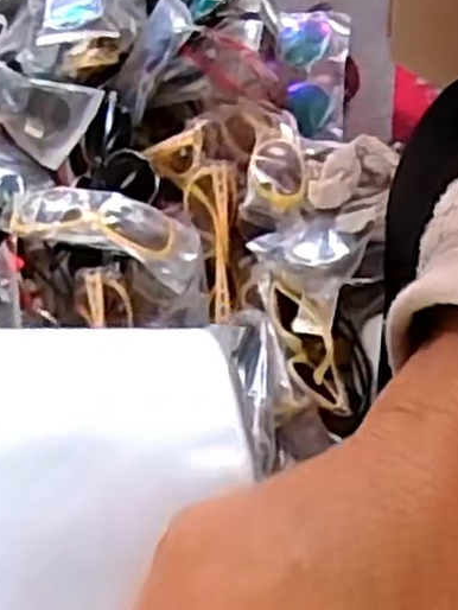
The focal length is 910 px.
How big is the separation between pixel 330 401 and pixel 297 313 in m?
0.091

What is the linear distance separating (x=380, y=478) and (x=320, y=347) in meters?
0.565

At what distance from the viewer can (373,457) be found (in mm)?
231

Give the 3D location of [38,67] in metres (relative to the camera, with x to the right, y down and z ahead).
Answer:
(-0.187, -0.233, 0.892)

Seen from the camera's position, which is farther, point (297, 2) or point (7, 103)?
point (297, 2)

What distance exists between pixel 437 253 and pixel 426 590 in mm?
114

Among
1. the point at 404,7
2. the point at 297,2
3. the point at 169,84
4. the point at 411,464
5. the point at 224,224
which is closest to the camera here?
the point at 411,464

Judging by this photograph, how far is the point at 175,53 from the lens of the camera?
88.0cm

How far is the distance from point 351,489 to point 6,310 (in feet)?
1.991

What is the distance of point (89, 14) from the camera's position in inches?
34.79

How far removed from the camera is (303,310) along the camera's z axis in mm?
789

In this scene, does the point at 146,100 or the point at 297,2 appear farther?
the point at 297,2

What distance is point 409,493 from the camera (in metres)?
0.217

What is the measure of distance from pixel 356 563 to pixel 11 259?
62.1cm

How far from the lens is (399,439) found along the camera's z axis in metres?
0.234

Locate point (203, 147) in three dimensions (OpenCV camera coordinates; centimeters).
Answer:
(-2.4, -14.3, 82.8)

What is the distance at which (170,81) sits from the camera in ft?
3.025

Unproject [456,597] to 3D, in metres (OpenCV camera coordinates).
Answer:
(0.051, 0.064, 0.212)

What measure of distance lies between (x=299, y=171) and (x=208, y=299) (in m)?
0.150

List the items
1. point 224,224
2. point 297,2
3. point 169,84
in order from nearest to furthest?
1. point 224,224
2. point 169,84
3. point 297,2

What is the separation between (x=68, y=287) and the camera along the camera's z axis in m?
0.806

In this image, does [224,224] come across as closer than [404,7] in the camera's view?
No

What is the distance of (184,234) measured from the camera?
0.826m
